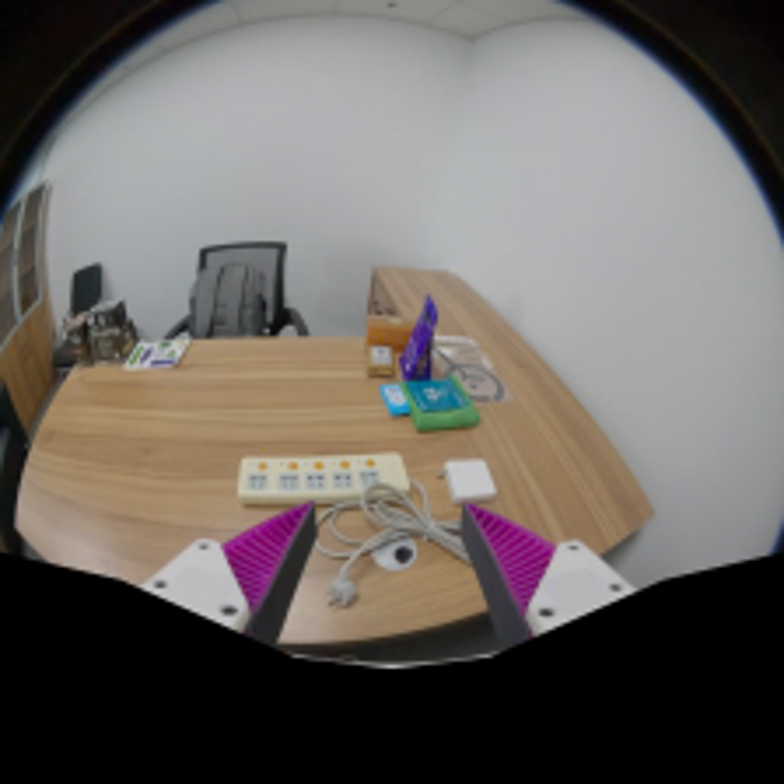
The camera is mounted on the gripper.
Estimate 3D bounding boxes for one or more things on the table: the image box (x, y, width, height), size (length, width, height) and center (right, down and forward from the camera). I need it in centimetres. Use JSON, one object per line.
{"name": "coiled grey cable", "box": [315, 480, 154, 126], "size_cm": [21.5, 16.0, 3.4], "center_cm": [-0.4, 20.9, 40.7]}
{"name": "white square adapter", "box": [444, 458, 53, 46], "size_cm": [7.8, 7.4, 2.9], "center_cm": [13.3, 16.0, 50.9]}

